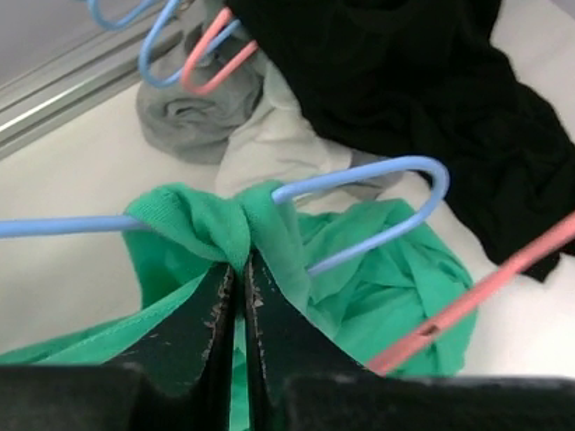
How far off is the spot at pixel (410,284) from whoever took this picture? 18.1 inches, roughly.
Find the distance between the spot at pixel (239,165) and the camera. 20.1 inches, roughly.
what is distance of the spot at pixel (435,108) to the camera I'd estimate 20.7 inches.
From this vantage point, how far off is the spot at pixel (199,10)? 18.6 inches or so.
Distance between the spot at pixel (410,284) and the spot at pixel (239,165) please Best guess: 7.3 inches.
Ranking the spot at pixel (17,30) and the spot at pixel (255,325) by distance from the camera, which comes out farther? My answer is the spot at pixel (17,30).
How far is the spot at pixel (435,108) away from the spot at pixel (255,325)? About 18.5 inches, straight-line.
